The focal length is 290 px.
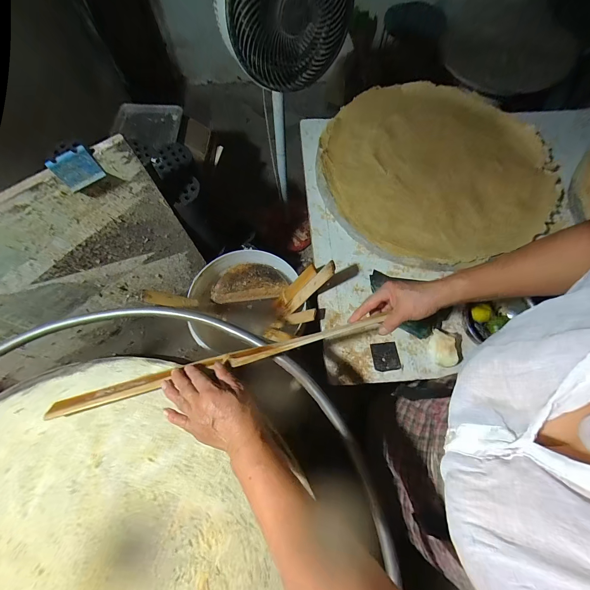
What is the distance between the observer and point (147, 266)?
0.754 metres

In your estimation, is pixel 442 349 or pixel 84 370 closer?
pixel 84 370

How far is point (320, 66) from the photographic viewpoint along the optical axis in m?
0.745

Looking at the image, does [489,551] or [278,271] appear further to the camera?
[278,271]

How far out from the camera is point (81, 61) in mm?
1063

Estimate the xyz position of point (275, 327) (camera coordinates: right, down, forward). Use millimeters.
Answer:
(-50, 83, 739)

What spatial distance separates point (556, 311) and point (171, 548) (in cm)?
51.3

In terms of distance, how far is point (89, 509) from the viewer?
39.3cm

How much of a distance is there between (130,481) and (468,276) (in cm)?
55.7

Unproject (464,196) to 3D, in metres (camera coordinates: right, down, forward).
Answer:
(0.458, -0.265, 0.779)

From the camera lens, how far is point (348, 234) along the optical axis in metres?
0.755

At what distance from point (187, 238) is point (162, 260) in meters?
0.087

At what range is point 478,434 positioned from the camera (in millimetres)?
248

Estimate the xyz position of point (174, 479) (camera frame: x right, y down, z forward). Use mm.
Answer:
(-169, 259, 406)

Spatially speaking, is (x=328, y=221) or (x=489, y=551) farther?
(x=328, y=221)

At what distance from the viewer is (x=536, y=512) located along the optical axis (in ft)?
0.597

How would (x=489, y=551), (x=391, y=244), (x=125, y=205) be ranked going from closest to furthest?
(x=489, y=551) < (x=125, y=205) < (x=391, y=244)

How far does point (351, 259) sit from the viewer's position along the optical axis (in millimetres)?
745

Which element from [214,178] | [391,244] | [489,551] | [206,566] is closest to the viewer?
[489,551]

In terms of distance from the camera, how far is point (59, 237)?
0.569 meters

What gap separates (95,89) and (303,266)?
3.634ft

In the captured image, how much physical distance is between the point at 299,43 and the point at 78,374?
0.804 metres

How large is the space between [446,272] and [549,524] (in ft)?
2.034
